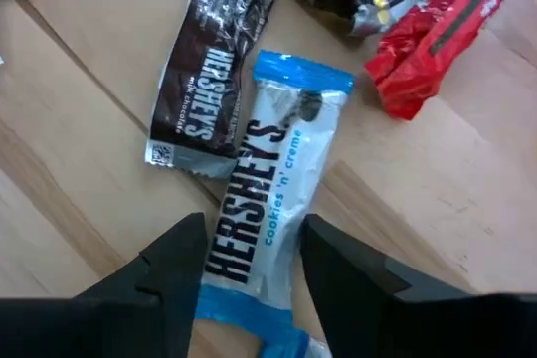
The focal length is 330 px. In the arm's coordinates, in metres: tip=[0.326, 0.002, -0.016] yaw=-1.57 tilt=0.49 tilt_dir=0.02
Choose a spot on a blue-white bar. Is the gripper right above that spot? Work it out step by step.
Blue-white bar: at (275, 204)
Going straight down, the gripper lands at: (259, 232)
Gap right in the image ~ 0.004 m
Gap up in the image ~ 0.009 m
Image right, in the arm's axes = (cos(yaw), sin(yaw)) = (cos(-1.57), sin(-1.57)) = (0.001, -1.000)
Image up, in the arm's axes = (-sin(yaw), cos(yaw)) = (1.000, 0.001)
Move = gap right * image right + gap up * image up = 0.004 * (0.001, -1.000) + 0.009 * (1.000, 0.001) = (0.009, -0.004) m
Target = tip + move = (0.326, 0.002) + (0.009, -0.004) = (0.335, -0.002) m
Length of the move = sqrt(0.009**2 + (-0.004)**2) = 0.010 m
Lined up (within 0.02 m)? 0.010 < 0.02, so yes
